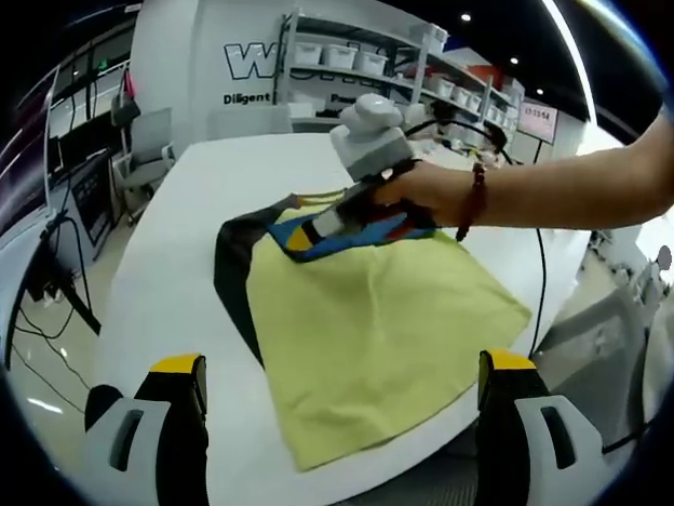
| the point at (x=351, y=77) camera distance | 229.3 cm |
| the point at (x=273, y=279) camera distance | 26.5 cm |
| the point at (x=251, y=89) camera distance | 193.5 cm |
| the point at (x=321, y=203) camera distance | 42.8 cm |
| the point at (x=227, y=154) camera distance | 68.6 cm |
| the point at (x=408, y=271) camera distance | 31.3 cm |
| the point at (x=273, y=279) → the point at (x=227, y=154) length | 64.6 cm |
